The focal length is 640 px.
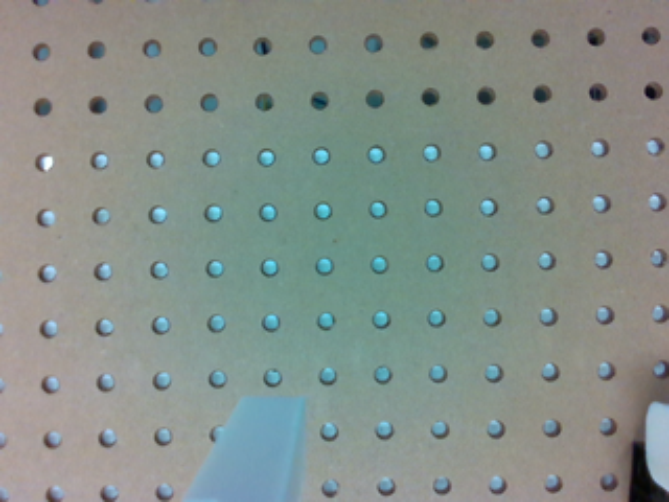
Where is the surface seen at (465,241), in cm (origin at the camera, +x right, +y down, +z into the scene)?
(5.8, -0.4, 28.8)

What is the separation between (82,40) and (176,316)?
130mm

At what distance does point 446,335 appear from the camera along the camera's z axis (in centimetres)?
28.8

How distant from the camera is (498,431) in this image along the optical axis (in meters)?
0.290

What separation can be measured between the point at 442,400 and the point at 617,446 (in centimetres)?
8.1

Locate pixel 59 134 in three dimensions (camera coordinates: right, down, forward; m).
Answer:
(-0.123, -0.051, 0.289)

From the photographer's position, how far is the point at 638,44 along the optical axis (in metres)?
0.289

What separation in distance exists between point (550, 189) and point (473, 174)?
35 mm

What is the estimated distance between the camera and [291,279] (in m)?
0.288

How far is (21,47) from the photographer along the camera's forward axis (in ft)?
0.950

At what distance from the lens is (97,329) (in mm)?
289

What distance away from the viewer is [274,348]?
11.34 inches

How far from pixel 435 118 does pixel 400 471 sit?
159 mm

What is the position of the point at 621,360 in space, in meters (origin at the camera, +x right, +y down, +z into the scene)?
(0.128, 0.050, 0.289)

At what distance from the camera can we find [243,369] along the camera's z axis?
288mm

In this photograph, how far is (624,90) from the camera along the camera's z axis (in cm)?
28.9

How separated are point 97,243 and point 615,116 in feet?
0.782

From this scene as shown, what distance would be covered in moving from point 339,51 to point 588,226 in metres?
0.136
